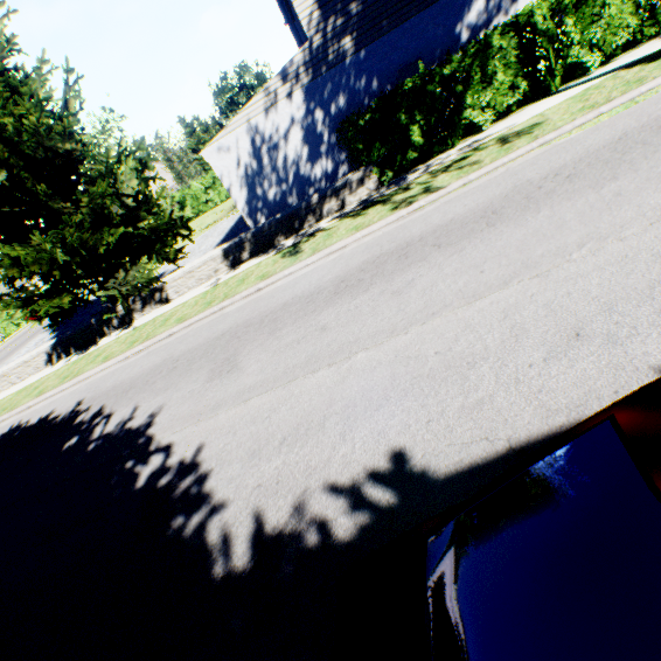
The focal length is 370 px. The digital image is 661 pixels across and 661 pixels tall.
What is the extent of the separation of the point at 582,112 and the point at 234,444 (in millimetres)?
9215

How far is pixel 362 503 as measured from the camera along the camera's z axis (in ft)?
10.2

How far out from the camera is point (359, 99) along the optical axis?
12743 mm

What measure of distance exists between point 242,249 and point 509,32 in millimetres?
9261

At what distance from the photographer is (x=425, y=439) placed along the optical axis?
3.30m

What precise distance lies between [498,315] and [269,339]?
387cm

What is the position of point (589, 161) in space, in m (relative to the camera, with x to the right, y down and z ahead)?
(4.19, -2.73, 6.00)

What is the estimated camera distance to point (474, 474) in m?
2.83

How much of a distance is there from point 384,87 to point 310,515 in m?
13.7

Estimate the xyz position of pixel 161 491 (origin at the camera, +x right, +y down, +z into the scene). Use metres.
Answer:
(-2.08, 1.98, 4.63)

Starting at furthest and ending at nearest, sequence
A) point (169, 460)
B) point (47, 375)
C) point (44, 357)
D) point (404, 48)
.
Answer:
1. point (44, 357)
2. point (47, 375)
3. point (404, 48)
4. point (169, 460)

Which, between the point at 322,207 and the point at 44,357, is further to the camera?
the point at 44,357

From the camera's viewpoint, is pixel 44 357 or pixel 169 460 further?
pixel 44 357

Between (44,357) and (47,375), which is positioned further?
(44,357)

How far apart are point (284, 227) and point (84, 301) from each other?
24.8 feet

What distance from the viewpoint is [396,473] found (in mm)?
3178

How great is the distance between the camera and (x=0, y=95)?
9819 millimetres

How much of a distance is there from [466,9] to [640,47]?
505cm

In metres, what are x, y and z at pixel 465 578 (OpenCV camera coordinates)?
(0.44, 0.80, 1.20)

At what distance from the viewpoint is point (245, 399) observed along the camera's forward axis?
5363 millimetres

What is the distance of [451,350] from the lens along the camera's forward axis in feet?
13.3

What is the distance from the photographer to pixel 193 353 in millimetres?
7976

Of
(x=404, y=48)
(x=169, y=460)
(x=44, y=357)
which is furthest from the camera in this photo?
(x=44, y=357)
